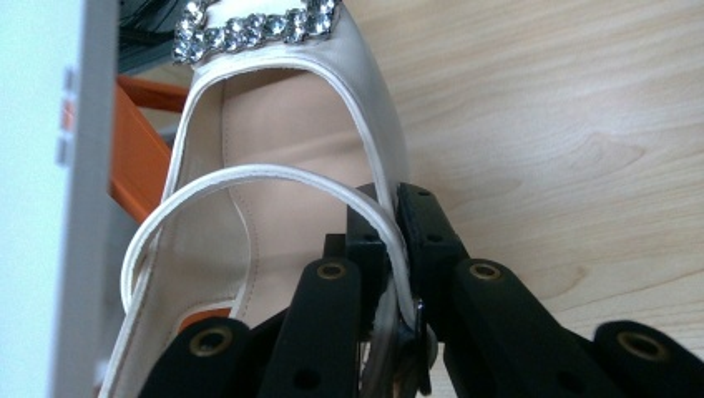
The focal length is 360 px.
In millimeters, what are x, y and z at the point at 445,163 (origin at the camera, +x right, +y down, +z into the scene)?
(63, -24, 242)

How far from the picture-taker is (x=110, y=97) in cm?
12.8

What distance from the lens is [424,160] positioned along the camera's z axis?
0.814 ft

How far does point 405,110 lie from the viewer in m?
0.260

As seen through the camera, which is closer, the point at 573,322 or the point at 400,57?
the point at 573,322

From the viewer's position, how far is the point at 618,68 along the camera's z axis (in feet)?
0.709

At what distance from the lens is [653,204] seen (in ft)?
0.645

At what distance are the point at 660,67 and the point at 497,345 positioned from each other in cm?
24.2

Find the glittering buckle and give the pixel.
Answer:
(256,29)

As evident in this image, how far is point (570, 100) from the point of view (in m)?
0.222

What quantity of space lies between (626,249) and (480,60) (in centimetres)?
14.7

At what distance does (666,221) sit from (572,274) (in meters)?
0.055

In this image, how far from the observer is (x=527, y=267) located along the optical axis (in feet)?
0.698

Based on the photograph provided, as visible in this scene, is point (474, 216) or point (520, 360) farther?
point (474, 216)

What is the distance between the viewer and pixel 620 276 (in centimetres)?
19.6

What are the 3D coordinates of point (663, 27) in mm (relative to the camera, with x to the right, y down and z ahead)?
(184, -101, 212)

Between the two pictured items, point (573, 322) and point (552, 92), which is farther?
point (552, 92)

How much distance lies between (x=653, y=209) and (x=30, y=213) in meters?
0.280
